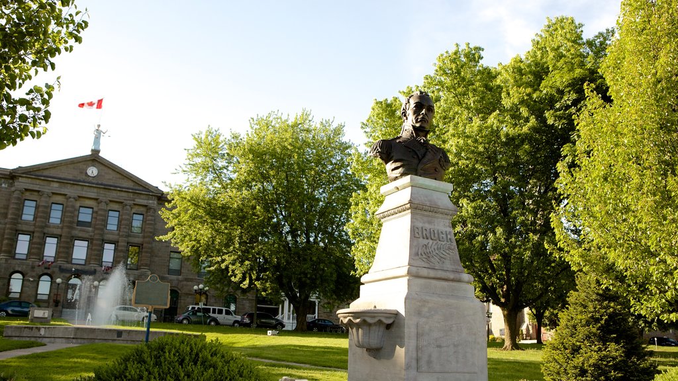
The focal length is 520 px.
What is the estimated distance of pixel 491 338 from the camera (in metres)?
40.7

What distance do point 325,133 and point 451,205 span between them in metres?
29.5

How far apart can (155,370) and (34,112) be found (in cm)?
561

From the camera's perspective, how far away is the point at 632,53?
14.9 metres

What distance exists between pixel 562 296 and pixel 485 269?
466 centimetres

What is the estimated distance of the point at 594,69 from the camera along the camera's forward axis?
2198cm

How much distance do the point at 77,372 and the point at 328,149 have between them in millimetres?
25721

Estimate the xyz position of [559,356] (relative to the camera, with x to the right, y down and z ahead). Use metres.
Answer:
(5.40, 4.07, 12.66)

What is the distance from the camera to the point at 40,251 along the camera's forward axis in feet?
163

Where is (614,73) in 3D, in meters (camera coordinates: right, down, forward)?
(8.51, -3.62, 16.03)

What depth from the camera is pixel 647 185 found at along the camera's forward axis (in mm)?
13305

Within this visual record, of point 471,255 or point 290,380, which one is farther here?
point 471,255

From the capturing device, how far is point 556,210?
62.6 ft

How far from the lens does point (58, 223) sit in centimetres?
5109

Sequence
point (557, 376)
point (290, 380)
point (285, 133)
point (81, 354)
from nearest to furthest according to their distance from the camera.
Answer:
1. point (290, 380)
2. point (557, 376)
3. point (81, 354)
4. point (285, 133)

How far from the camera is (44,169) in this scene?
51.2m

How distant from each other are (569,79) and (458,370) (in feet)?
59.4

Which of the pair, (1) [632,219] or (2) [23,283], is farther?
(2) [23,283]

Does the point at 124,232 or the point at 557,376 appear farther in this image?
the point at 124,232

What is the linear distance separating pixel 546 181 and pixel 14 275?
48.3 m

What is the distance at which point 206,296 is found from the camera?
54.2 metres

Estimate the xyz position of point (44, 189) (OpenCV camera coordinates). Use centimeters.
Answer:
(-2890, -10, 5088)

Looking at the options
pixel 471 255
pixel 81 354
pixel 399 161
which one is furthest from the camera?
pixel 471 255
